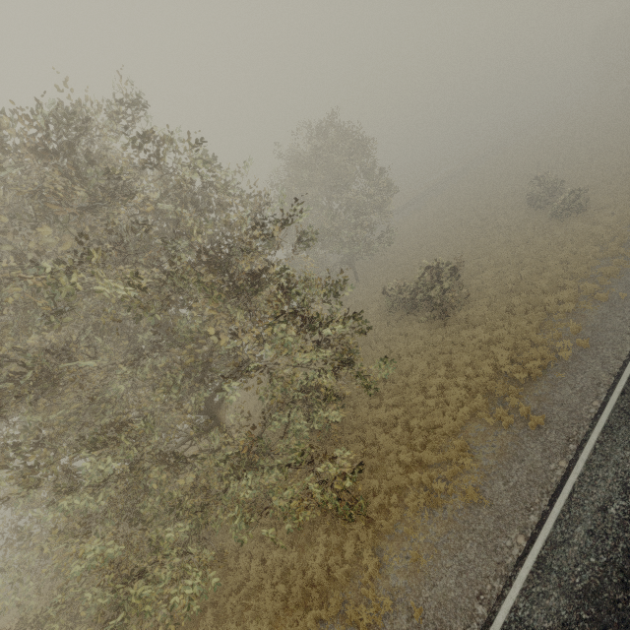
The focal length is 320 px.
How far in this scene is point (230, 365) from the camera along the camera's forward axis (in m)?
8.88

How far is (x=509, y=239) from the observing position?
25328mm

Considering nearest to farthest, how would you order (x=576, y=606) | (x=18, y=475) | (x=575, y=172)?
(x=18, y=475)
(x=576, y=606)
(x=575, y=172)

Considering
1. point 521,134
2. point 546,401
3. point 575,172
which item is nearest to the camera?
point 546,401

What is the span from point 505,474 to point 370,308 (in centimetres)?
1545

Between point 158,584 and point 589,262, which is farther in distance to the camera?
point 589,262

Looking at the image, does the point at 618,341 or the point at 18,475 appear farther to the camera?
the point at 618,341

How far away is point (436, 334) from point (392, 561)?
1188cm

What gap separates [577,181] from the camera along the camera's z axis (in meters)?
28.9

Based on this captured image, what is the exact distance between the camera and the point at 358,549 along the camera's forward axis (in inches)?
424

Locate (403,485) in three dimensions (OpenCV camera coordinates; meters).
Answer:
(3.35, 6.50, 11.98)

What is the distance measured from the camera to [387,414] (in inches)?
577

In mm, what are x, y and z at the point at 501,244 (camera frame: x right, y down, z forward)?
(14361, -5418, 24250)

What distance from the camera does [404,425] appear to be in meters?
14.1

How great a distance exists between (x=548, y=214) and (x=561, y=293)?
12007mm

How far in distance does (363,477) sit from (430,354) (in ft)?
25.9

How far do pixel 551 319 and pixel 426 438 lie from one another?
30.7 ft

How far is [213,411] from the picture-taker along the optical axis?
1176 cm

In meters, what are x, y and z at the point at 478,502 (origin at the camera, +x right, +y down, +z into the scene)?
(5.39, 6.16, 10.35)

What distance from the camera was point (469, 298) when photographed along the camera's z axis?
20.3 metres

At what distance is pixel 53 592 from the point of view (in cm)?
1073

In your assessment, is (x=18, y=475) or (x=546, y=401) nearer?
(x=18, y=475)

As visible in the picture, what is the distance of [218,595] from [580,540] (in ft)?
38.2
